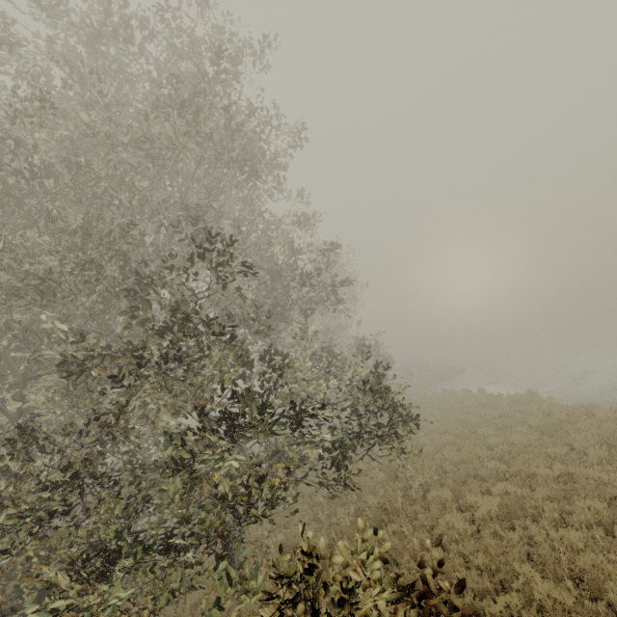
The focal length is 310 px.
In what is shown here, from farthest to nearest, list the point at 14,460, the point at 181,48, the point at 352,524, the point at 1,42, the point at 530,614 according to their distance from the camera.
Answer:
1. the point at 352,524
2. the point at 181,48
3. the point at 1,42
4. the point at 530,614
5. the point at 14,460

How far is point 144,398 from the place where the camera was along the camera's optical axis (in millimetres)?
4766

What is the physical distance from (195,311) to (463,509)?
962 cm

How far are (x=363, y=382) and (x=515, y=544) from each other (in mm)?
4430

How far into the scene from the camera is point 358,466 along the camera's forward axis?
47.4 ft

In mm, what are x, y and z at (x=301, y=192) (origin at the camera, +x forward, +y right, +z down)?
(10719, -251, -4036)

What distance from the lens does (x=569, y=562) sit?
6070mm

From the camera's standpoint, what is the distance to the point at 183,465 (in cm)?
505

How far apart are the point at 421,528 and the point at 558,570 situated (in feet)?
11.2

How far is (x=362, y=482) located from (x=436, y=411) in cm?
1101

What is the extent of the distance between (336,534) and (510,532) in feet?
14.8

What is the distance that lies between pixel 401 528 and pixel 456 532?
1358 millimetres

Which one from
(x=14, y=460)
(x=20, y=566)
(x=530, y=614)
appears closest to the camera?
(x=20, y=566)

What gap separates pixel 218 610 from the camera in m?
4.16

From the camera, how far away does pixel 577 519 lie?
7004 millimetres

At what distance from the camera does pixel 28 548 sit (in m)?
4.41

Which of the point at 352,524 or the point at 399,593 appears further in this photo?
the point at 352,524

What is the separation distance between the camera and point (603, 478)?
27.6 ft

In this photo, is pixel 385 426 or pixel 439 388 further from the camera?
pixel 439 388

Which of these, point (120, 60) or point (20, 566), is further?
point (120, 60)

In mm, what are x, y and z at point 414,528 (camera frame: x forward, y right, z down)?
(8367, 2863, 5975)

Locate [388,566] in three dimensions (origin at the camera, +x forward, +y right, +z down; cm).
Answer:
(736, 190, 615)
